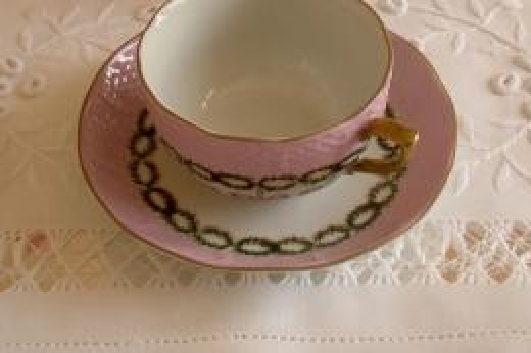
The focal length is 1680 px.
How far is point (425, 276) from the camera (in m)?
0.660
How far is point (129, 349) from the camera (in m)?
0.638
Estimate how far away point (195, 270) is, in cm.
66.2
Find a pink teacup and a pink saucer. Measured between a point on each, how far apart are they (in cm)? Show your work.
Pink teacup: at (270, 84), depth ≈ 73.0 cm
Pink saucer: at (252, 221), depth ≈ 66.6 cm
Difference in the image plane ≈ 5.3 cm
Depth difference = 73.0 - 66.6 = 6.4 cm
Total distance = √(difference in the image plane² + depth difference²) = √(5.3² + 6.4²) = 8.3 cm
